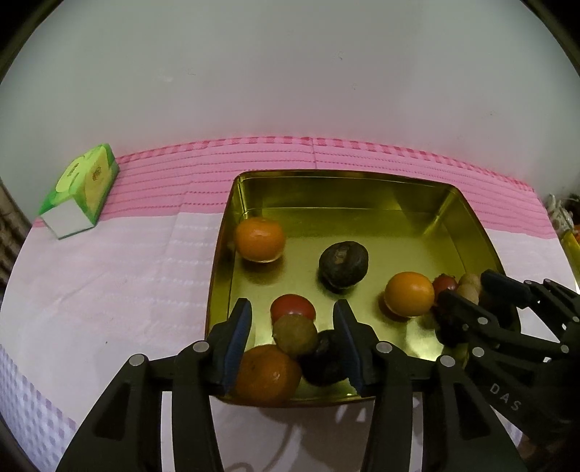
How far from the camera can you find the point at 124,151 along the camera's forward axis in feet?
0.99

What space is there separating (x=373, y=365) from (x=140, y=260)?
8.65 inches

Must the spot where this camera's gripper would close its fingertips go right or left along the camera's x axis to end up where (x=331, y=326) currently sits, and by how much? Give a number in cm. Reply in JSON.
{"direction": "right", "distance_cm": 3.1}

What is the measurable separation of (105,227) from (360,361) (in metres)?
0.31

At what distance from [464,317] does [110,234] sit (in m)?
0.35

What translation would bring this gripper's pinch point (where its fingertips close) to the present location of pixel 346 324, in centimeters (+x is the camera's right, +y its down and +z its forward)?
(2.5, 0.0, -3.7)

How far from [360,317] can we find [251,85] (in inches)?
12.19

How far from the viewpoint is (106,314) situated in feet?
0.50

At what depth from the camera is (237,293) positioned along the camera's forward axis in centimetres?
17.5

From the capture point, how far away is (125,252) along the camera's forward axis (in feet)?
0.63

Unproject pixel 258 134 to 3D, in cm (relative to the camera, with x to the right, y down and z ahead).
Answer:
(-5.1, -17.0, 31.0)

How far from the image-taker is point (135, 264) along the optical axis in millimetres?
186

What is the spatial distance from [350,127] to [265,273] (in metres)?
0.26

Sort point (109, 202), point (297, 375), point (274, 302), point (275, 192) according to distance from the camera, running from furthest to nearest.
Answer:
point (109, 202), point (275, 192), point (274, 302), point (297, 375)

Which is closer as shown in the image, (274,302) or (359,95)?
(274,302)

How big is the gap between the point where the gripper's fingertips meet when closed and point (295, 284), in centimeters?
5.1

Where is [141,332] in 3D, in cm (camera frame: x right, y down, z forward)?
(-12.7, 7.3, 14.8)

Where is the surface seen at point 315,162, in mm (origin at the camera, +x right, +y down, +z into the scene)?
(32, -110, 280)

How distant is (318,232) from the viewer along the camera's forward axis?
0.21 meters

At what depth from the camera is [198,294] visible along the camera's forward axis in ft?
0.57

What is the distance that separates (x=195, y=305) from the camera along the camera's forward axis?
0.17 meters

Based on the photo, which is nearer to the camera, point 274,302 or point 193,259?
point 274,302

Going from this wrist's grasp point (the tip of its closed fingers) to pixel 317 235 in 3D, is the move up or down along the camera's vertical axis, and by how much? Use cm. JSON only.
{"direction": "up", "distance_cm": 4.4}

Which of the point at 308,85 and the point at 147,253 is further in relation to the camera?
the point at 308,85

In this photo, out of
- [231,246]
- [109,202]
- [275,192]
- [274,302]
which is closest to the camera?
[274,302]

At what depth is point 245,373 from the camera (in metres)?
0.10

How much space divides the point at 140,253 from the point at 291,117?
268 millimetres
